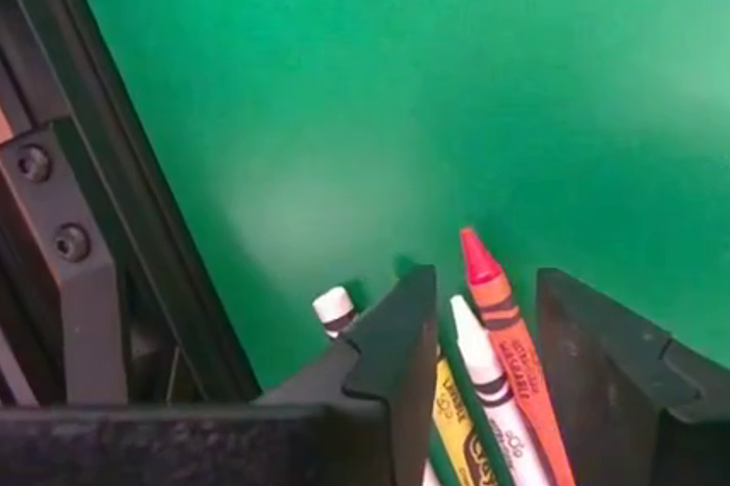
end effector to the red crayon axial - 0.6 in
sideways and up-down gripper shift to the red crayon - Right: 0.1 in, then down: 0.4 in
